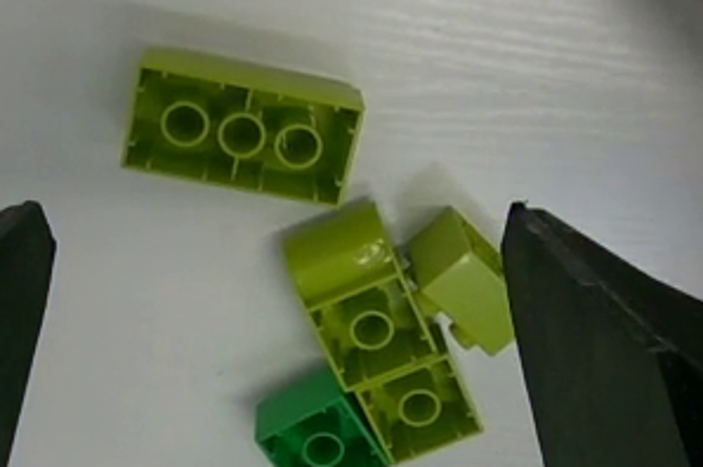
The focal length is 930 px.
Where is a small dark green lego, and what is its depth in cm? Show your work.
Location: (314, 435)
Edges: (272, 463), (358, 414)
Span in pixels = sqrt((358 - 272)**2 + (463 - 414)**2) = 99 px
Physical span ~ 3.1 cm
Distance from the camera = focal length * physical span / span in pixels = 930 * 3.1 / 99 = 29.1 cm
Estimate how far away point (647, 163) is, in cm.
28.7
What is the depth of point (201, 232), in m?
0.288
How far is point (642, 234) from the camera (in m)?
0.294
